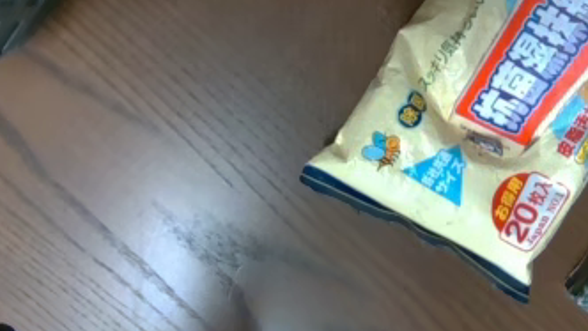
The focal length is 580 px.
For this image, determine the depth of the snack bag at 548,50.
10.2 inches

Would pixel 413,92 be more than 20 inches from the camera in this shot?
No

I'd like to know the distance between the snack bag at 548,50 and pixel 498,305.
5.8 inches

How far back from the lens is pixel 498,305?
12.8 inches

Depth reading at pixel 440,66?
10.7 inches

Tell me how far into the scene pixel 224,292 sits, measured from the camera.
13.3 inches

